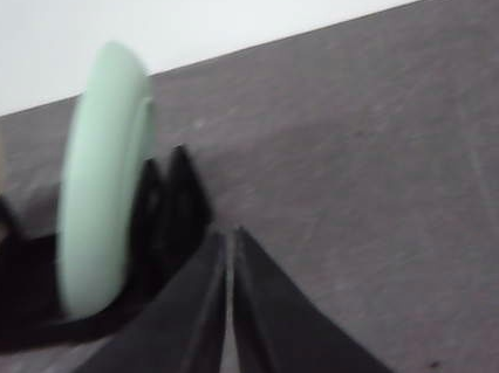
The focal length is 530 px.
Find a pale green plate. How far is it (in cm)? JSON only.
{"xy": [109, 140], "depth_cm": 30.5}
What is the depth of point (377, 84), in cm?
57.5
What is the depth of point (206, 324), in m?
0.09
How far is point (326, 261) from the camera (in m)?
0.39
